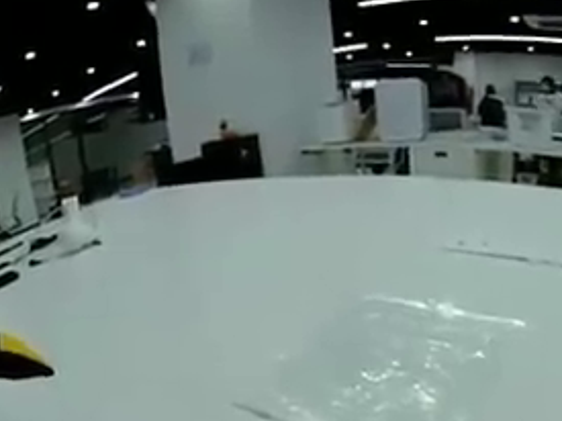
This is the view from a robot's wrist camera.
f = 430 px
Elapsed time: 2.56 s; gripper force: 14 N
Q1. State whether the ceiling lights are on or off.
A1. The ceiling lights are on.

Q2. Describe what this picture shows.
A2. A shiny, crinkled piece of clear plastic lies on a large white table in an office-like room with a dark ceiling, a white pillar and desks in the background.

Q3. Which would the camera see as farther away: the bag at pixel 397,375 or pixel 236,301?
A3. Pixel 236,301 is further away.

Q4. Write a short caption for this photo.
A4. Clear plastic on a white tabletop in a spacious indoor workspace.

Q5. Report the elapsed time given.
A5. The elapsed time is 2.56 s.

